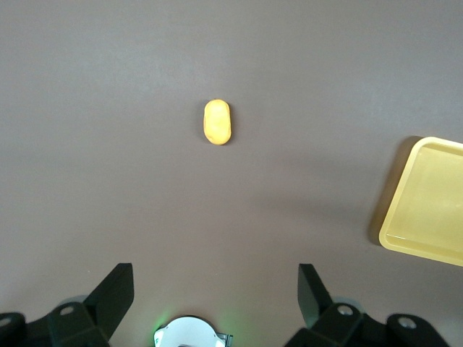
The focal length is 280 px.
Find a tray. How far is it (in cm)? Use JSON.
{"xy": [423, 220], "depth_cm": 63.6}
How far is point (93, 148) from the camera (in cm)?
63.4
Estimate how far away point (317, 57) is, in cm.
57.1
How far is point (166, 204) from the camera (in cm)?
65.5
